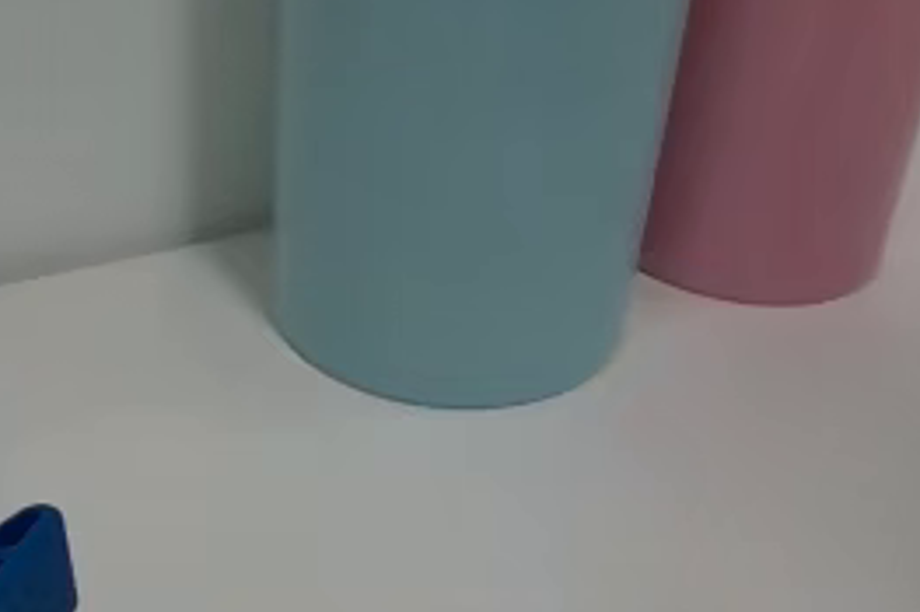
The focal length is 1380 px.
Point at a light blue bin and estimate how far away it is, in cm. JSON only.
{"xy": [473, 89], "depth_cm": 45.0}
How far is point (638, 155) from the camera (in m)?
0.502
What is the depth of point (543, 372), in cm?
51.0
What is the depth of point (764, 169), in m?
0.578
